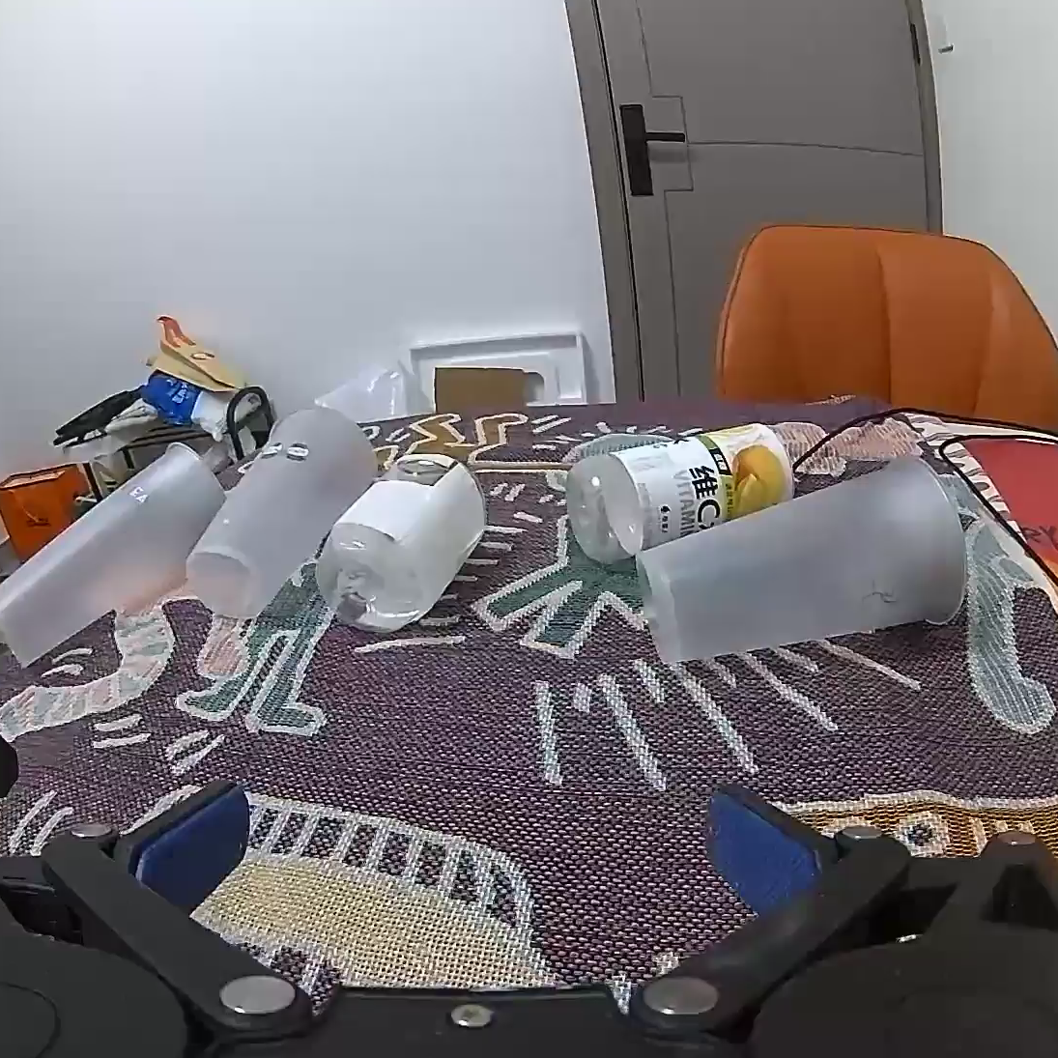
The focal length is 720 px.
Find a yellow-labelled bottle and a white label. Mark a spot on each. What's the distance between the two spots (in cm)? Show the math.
Yellow-labelled bottle: pixel (684, 495), depth ~ 38.8 cm
White label: pixel (409, 543), depth ~ 37.1 cm
Offset across the image ~ 15.4 cm
Depth offset = 38.8 - 37.1 = 1.7 cm
Straight-line distance = sqrt(offset across the image**2 + depth offset**2) = sqrt(15.4**2 + 1.7**2) = 15.5 cm
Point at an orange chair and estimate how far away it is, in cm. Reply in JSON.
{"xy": [897, 316], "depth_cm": 73.9}
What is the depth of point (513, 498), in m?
0.51
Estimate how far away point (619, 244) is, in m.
1.57
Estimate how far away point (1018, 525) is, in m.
0.40
